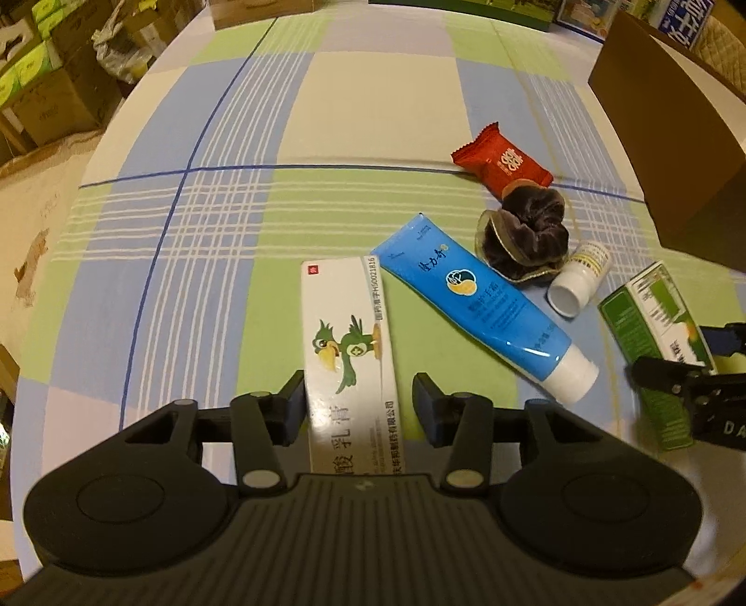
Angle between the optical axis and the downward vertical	21°
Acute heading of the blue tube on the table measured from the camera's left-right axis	47°
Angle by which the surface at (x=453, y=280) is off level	11°
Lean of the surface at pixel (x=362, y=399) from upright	89°
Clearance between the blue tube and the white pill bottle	0.017 meters
